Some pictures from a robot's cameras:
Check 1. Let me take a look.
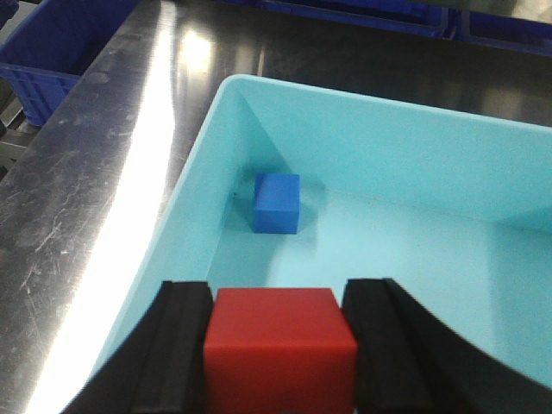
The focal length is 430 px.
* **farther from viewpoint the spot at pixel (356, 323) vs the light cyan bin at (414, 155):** the light cyan bin at (414, 155)
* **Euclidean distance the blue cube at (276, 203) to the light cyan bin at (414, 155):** 110mm
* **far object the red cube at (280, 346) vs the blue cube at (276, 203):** the blue cube
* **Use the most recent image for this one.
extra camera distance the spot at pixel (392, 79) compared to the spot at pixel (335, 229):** 110mm
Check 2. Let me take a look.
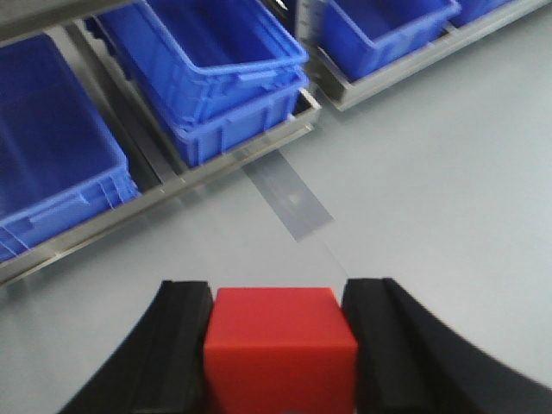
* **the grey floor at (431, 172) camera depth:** 1342mm
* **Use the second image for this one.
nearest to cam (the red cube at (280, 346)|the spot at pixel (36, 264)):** the red cube at (280, 346)
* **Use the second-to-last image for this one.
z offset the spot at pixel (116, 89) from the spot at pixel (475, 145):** 132mm
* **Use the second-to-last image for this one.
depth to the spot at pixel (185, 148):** 393mm
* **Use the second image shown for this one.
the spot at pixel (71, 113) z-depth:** 1102mm
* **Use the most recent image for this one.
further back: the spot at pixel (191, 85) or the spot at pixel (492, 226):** the spot at pixel (492, 226)
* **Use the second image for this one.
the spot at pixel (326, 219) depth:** 1240mm
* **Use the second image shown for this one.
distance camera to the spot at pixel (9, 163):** 1016mm
